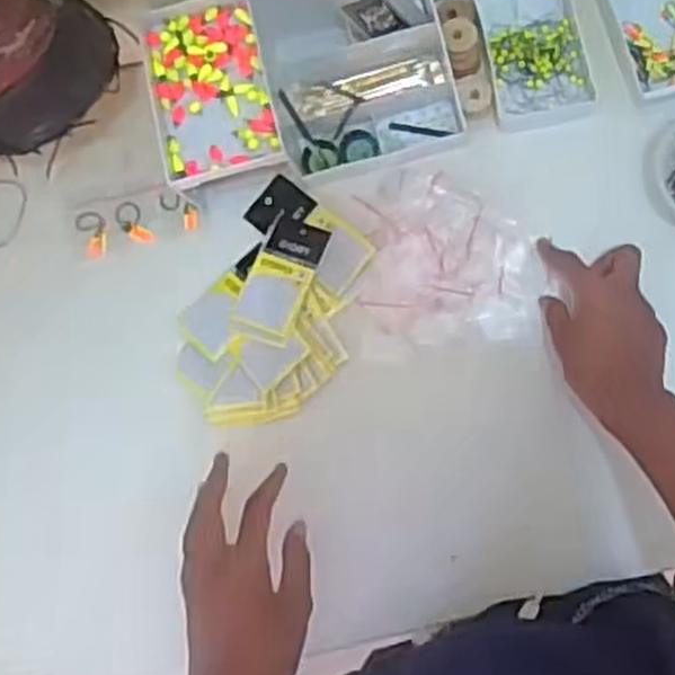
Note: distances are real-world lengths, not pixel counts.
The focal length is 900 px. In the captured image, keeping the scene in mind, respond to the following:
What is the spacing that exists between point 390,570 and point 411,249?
242mm

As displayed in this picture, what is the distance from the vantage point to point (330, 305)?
0.725m

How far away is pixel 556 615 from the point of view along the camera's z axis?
0.609 m

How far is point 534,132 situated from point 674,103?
118 millimetres

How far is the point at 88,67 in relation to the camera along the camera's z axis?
62.9 cm

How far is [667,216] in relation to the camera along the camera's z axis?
27.36 inches

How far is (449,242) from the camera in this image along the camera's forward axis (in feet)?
2.370

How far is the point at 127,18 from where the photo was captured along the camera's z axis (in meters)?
0.689

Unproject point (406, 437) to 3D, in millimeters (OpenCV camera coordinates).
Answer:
(55, 75, 709)

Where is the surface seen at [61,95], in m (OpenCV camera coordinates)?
(-0.190, -0.169, 0.629)

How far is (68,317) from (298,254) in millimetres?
196

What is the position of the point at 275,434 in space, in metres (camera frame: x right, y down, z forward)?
(-0.045, 0.070, 0.712)

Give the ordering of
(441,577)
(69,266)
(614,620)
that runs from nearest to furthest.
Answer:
(614,620)
(441,577)
(69,266)

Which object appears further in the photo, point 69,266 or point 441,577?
point 69,266

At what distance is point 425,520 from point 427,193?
25.5 cm

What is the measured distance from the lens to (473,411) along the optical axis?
71.0cm

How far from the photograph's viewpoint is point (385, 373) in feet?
2.343

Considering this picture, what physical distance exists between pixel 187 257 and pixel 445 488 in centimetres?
28.2

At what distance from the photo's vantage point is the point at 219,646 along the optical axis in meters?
0.584

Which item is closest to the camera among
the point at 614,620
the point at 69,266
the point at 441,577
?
the point at 614,620

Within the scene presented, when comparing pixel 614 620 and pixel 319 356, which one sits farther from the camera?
pixel 319 356

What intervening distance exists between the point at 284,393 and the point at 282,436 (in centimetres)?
3.2
